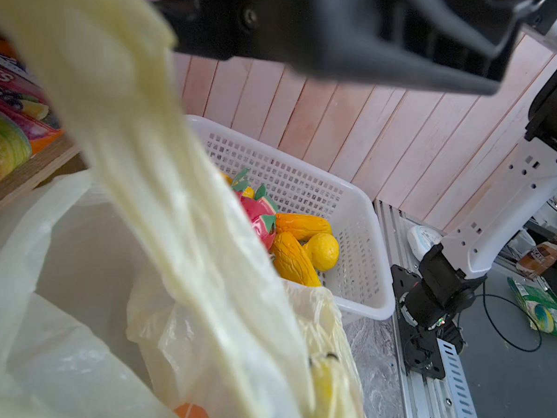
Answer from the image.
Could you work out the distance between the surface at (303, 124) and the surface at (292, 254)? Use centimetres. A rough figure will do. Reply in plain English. A straight line from the surface at (303, 124) to the surface at (292, 254) would be 36 cm long.
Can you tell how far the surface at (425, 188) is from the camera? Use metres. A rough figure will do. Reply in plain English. The surface at (425, 188) sits 0.76 m from the camera.
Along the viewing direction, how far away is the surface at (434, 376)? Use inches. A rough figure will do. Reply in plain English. The distance from the camera to the surface at (434, 376) is 18 in.
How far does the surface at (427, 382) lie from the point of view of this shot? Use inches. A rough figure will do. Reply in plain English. Along the camera's viewing axis, the surface at (427, 382) is 18 in out.
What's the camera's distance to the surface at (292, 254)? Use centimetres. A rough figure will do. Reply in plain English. The camera is separated from the surface at (292, 254) by 47 cm.
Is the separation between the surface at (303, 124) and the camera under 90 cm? yes
